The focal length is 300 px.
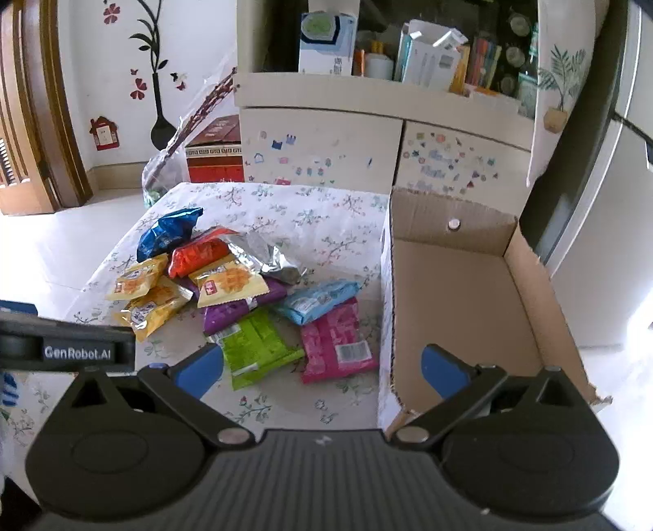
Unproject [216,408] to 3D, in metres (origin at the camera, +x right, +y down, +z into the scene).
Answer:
(-0.094, 0.118, 0.239)

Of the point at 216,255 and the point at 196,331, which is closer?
the point at 196,331

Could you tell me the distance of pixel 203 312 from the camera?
0.32 m

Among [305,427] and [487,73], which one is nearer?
[305,427]

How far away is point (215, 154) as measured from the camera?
67.4 cm

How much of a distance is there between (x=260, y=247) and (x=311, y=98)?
0.27 m

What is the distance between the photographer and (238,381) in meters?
0.24

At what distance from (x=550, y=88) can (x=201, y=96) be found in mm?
882

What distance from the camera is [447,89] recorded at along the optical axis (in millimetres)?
379

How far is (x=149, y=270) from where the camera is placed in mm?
334

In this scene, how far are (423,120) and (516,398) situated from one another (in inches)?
17.76

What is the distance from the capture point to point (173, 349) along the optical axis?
0.28 metres

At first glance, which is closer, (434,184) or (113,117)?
(434,184)

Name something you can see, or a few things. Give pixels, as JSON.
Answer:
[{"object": "white printed outer wall", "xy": [385, 306]}]

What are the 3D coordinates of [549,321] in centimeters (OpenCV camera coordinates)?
(25.2, 5.2, 26.7)

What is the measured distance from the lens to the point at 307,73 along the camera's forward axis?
38.7 cm

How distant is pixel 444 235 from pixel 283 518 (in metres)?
0.41

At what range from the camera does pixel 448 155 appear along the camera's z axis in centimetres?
44.4
